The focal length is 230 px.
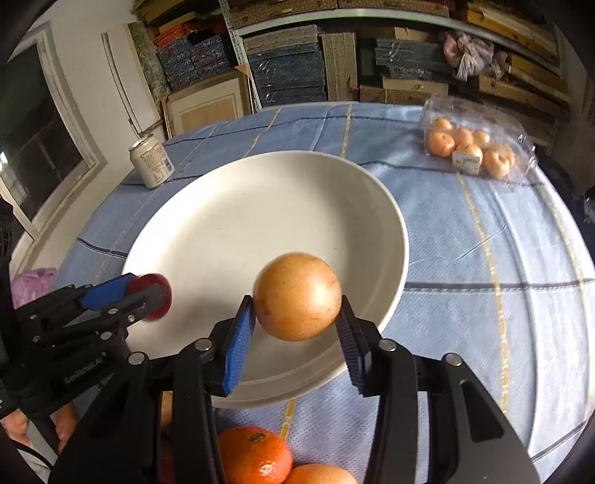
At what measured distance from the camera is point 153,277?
0.512 ft

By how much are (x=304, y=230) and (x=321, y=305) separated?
0.121 metres

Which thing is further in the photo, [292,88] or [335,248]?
[292,88]

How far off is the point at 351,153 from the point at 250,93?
3.420 ft

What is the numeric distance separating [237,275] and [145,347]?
101 millimetres

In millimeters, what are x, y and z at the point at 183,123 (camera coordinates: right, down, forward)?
(-692, -758, 1167)

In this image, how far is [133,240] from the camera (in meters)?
0.270

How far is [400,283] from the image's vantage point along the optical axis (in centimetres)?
12.3

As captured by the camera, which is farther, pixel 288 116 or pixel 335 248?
pixel 288 116

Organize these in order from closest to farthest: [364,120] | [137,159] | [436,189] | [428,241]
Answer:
[428,241], [436,189], [137,159], [364,120]

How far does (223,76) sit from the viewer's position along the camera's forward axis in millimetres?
961

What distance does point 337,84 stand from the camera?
37.94 inches

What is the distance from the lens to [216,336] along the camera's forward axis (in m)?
0.082

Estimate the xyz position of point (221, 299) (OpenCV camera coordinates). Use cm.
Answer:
(-6.1, 4.5, 18.1)

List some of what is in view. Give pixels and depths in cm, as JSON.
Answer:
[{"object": "round yellow-orange fruit", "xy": [297, 296], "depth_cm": 9.5}, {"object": "plum", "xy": [167, 307], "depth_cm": 15.9}]

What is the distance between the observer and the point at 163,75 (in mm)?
1057

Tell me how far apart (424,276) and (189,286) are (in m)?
0.204

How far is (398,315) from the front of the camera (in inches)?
5.82
